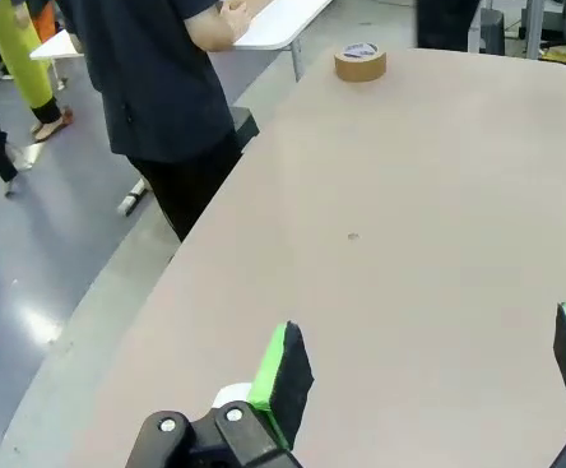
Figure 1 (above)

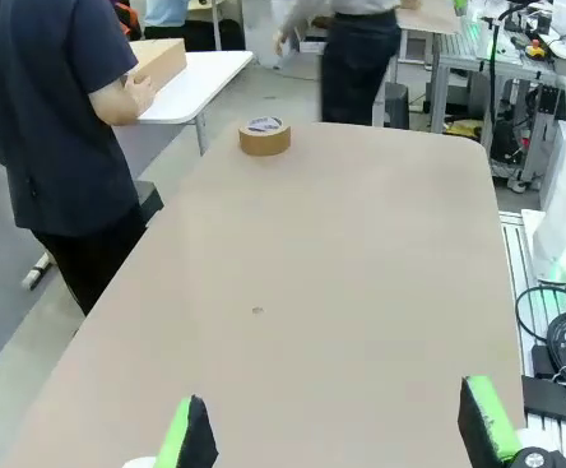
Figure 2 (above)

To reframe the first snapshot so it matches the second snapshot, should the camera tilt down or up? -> up
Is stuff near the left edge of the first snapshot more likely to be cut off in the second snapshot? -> yes
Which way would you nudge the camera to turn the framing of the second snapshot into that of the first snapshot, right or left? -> left
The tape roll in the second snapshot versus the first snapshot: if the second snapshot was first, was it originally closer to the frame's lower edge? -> yes
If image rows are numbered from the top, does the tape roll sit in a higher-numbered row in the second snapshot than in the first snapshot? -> yes
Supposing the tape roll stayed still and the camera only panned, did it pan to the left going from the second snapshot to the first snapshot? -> yes
